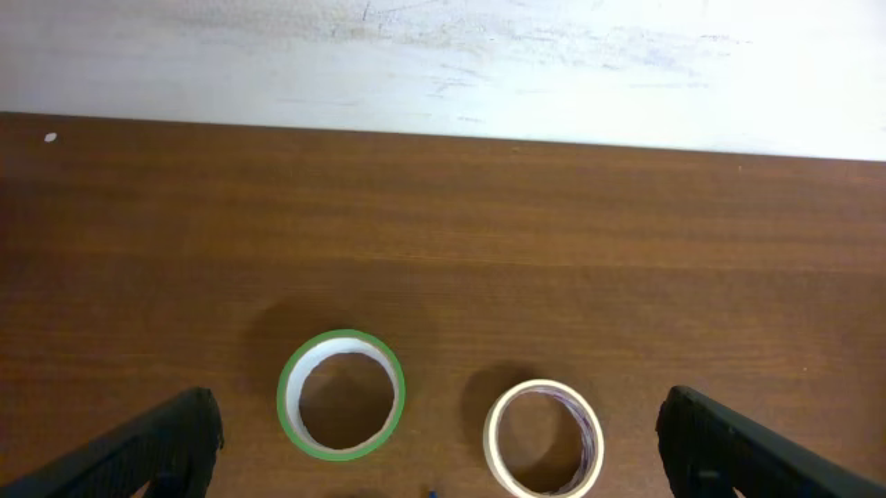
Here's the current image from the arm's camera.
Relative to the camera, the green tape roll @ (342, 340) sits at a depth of 33 cm.
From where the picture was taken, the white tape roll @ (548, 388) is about 36 cm away.
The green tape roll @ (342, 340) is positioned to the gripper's left.
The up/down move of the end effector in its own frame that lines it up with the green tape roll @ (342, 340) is 13 cm down.
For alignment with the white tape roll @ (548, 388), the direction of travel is right.
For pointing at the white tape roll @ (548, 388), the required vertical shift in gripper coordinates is down.
